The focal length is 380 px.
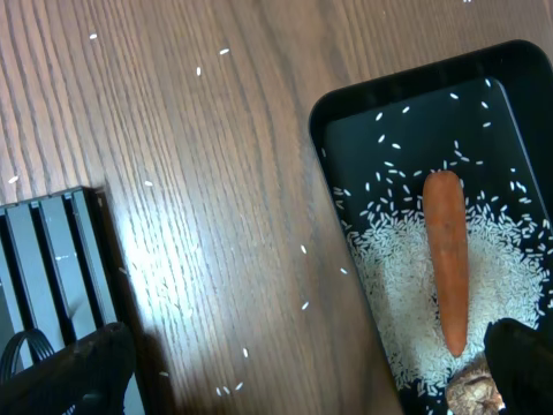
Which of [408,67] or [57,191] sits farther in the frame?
[408,67]

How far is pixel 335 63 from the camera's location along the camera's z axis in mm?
282

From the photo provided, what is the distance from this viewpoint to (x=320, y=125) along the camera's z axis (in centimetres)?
27.3

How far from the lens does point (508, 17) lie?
0.954 ft

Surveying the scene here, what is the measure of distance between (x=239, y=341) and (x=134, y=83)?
19.8cm

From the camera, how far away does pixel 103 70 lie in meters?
0.276

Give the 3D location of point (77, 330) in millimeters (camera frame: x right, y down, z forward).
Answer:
(-126, 78, 249)

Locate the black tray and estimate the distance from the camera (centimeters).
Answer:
(332,127), 27.7 centimeters

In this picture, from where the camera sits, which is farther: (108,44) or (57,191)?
(108,44)

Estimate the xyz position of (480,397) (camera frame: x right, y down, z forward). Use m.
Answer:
(0.141, 0.131, 0.244)

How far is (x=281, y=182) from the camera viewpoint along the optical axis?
0.903 feet

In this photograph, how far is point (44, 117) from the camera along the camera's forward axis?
27.3 cm

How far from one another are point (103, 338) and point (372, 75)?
26.2cm

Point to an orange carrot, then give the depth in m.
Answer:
[446, 259], 0.249 m

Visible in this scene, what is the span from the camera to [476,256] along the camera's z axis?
27.4cm

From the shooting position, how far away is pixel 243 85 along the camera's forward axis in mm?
279

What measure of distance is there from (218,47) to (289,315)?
20.2 cm

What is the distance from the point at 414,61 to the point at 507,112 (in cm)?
8.5
